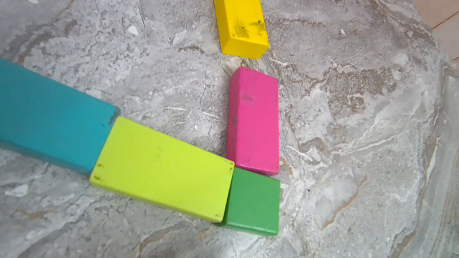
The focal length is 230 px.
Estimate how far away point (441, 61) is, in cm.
30.4
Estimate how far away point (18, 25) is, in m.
0.106
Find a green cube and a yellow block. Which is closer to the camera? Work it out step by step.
Green cube: pixel (254, 192), depth ≈ 11.8 cm
Yellow block: pixel (239, 11), depth ≈ 14.8 cm
Comparison: 11.8 < 14.8
Closer to the camera: green cube
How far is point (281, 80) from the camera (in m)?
0.169
